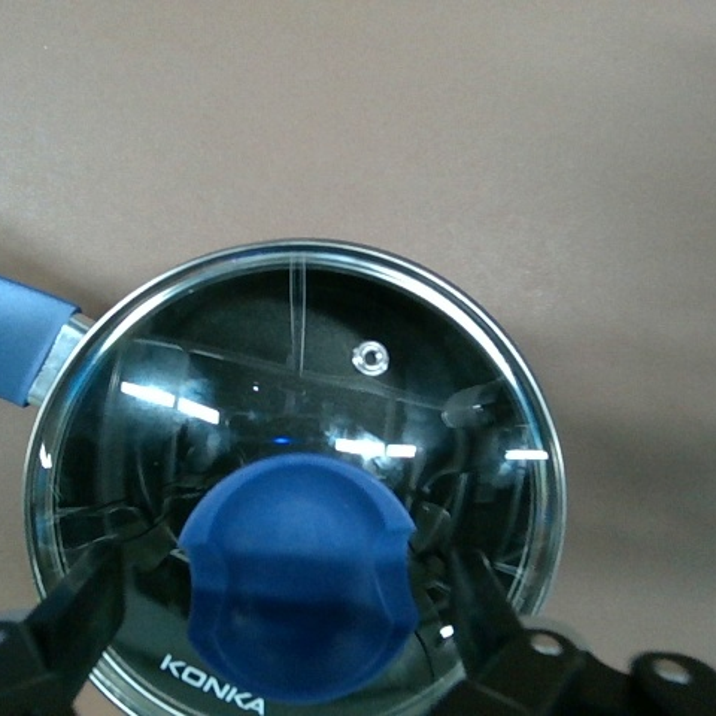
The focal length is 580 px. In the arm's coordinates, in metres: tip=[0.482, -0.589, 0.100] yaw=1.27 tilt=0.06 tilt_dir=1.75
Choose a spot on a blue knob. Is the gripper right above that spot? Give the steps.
Blue knob: at (297, 579)
Where the gripper would land: (287, 582)
Gap right in the image ≈ 0.003 m
Gap up in the image ≈ 0.014 m
Image right, in the arm's axes = (cos(yaw), sin(yaw)) = (cos(1.27), sin(1.27)) = (0.296, 0.955)
Image up, in the arm's axes = (-sin(yaw), cos(yaw)) = (-0.955, 0.296)
Move = gap right * image right + gap up * image up = 0.003 * (0.296, 0.955) + 0.014 * (-0.955, 0.296) = (-0.012, 0.007) m
Goal = tip + move = (0.482, -0.589) + (-0.012, 0.007) = (0.470, -0.582) m
Distance to move = sqrt((-0.012)^2 + 0.007^2) = 0.014 m
Lined up (within 0.02 m)? 0.014 < 0.02, so yes
